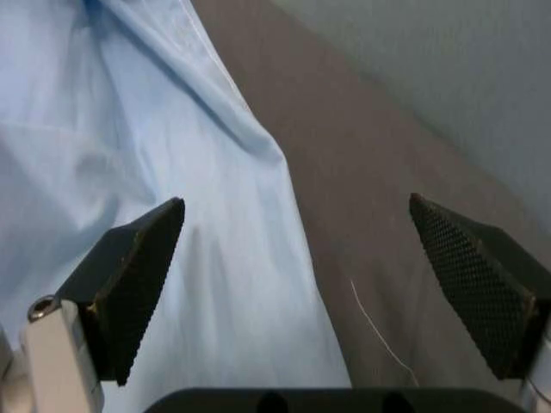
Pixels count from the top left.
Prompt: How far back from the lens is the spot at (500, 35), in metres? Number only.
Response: 0.264

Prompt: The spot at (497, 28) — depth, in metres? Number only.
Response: 0.263

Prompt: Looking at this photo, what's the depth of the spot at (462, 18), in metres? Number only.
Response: 0.274

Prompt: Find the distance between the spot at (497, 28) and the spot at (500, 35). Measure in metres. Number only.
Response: 0.006

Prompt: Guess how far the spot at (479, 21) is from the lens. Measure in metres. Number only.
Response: 0.268

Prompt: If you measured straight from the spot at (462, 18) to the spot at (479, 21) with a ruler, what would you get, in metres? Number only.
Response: 0.015

